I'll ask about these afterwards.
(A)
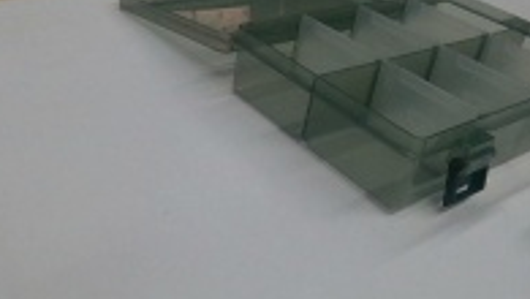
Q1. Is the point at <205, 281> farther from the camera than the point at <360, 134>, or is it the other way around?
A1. The point at <360, 134>, by depth.

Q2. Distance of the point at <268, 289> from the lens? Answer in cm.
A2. The camera is 22.9 centimeters from the point at <268, 289>.

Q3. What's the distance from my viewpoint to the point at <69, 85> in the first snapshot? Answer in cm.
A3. Approximately 32.9 centimeters.

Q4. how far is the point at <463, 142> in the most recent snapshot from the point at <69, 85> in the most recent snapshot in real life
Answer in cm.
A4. They're about 21.0 centimeters apart.

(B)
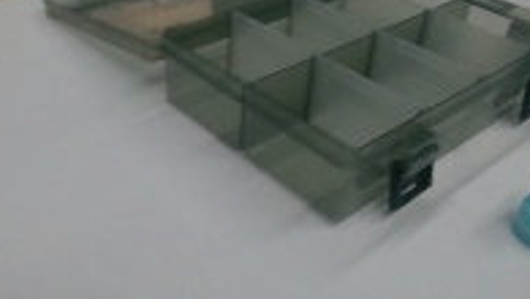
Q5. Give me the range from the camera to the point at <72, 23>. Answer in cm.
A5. Roughly 37.9 centimeters.

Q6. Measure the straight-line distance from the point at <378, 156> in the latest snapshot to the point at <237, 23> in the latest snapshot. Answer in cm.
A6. ~12.7 centimeters

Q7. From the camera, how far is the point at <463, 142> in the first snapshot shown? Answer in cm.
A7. Close to 27.3 centimeters.

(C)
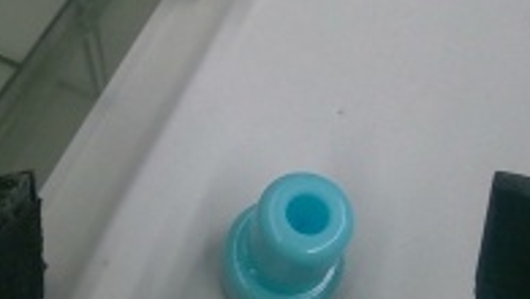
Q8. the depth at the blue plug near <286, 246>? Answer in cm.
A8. Close to 10.4 centimeters.

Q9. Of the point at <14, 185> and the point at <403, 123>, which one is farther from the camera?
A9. The point at <403, 123>, I'd say.

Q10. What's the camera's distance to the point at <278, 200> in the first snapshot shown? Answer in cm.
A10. Roughly 27.6 centimeters.

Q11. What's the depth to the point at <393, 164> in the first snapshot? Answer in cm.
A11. 26.8 centimeters, roughly.

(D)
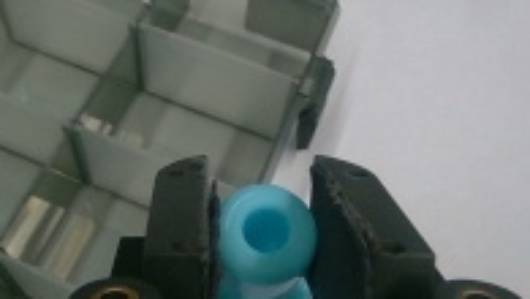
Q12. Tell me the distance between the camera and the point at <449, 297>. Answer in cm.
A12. The camera is 7.1 centimeters from the point at <449, 297>.

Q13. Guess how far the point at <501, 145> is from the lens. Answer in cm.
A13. 26.4 centimeters, roughly.

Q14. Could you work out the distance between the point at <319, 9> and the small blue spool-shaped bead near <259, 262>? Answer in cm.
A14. It's about 17.0 centimeters.

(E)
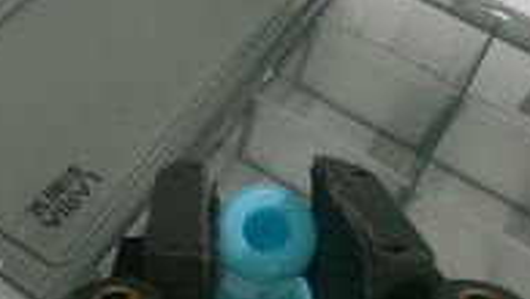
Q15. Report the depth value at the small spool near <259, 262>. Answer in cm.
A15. Maybe 8.7 centimeters.

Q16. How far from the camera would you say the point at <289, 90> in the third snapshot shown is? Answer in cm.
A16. 16.4 centimeters.

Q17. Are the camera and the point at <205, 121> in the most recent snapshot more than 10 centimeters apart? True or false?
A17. true

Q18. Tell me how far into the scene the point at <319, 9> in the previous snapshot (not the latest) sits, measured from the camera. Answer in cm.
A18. Roughly 23.7 centimeters from the viewpoint.

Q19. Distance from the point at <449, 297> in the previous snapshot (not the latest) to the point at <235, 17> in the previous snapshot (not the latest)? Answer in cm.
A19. Just about 20.4 centimeters.

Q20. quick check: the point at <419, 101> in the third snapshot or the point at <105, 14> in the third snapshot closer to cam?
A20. The point at <105, 14> in the third snapshot is closer to the camera.

